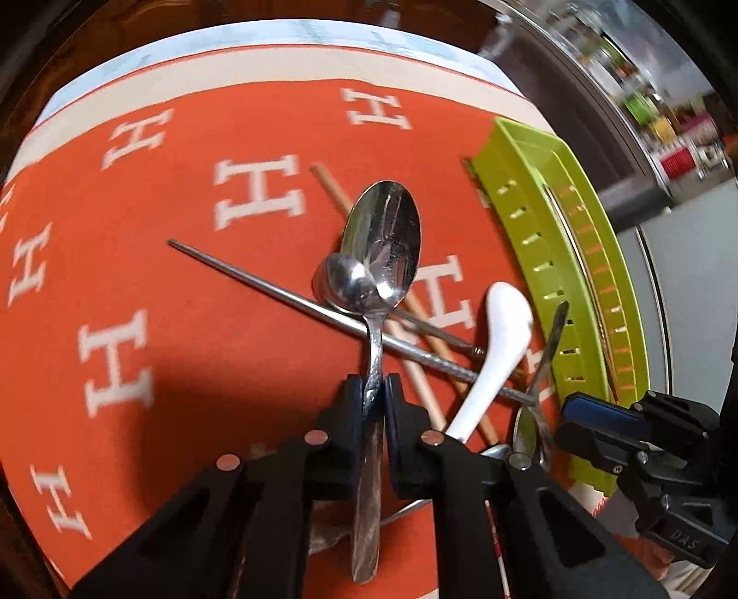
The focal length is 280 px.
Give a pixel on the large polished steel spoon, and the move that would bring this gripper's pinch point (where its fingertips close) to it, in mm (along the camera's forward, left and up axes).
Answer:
[375, 295], offset (-6, -4, 42)

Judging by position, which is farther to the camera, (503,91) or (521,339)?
(503,91)

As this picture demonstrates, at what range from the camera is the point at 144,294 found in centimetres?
10.5

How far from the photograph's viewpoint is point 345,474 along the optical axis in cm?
7.1

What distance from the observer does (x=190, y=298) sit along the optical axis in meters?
0.113

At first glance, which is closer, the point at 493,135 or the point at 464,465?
the point at 464,465

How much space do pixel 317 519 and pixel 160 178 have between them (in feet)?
0.648

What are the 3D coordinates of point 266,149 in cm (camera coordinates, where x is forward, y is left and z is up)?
(13.8, 5.9, 9.5)

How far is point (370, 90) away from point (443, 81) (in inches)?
4.08

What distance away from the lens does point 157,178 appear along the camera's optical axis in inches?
4.53

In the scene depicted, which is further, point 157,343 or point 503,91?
point 503,91

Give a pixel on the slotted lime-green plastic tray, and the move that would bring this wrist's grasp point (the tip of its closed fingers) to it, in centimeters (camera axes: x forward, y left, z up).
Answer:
[531,230], offset (2.1, -10.3, 8.6)

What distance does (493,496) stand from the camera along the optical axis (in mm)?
63

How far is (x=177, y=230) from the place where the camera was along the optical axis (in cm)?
11.5

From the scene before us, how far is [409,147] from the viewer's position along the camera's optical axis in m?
0.171

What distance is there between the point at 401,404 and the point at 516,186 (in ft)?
0.489

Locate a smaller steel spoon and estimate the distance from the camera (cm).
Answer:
(344, 282), 12.3 cm

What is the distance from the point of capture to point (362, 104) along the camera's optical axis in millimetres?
168

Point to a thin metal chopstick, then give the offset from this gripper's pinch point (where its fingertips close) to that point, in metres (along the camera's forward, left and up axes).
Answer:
(258, 282), offset (-0.011, 0.048, 0.048)

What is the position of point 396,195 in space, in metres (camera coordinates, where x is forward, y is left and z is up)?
(0.128, -0.014, 0.056)

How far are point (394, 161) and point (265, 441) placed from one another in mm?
174
